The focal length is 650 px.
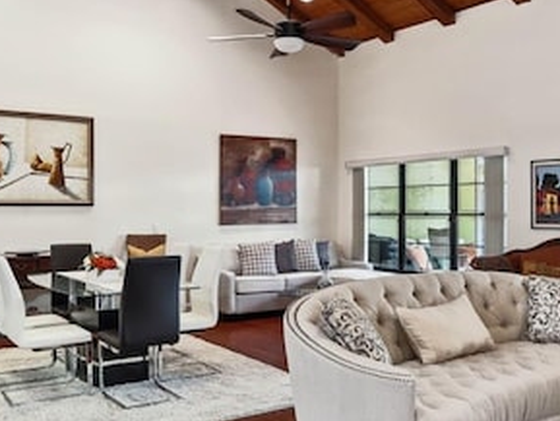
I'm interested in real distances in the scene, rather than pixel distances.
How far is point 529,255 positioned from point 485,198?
45.3 inches

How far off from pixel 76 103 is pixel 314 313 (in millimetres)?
5512

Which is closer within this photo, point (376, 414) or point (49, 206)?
point (376, 414)

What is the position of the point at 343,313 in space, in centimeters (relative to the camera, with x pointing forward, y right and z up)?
(326, 33, -52)

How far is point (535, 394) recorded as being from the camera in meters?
3.19

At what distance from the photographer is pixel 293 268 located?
29.3 ft

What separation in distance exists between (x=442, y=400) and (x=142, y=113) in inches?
247

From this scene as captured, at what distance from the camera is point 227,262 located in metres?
8.61

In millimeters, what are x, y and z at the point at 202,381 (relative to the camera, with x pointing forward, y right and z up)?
(5183, -596, -1347)

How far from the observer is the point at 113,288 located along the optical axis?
4.71m

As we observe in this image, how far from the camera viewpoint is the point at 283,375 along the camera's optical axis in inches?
210

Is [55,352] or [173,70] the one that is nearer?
[55,352]

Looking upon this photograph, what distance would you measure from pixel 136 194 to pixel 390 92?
3.69m

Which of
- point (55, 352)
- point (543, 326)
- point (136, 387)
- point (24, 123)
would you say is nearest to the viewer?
point (543, 326)

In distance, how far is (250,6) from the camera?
9141 mm

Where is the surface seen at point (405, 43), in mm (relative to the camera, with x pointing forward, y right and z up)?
(8699, 1726, 2262)

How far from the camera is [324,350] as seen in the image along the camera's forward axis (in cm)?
280

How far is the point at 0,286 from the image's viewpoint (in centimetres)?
483

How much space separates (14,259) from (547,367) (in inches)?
221

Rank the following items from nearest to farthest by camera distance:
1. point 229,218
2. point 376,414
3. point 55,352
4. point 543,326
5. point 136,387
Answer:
point 376,414
point 543,326
point 136,387
point 55,352
point 229,218

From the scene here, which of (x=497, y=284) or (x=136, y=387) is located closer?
(x=497, y=284)

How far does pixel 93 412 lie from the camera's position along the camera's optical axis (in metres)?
4.45

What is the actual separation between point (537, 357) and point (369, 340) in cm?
112
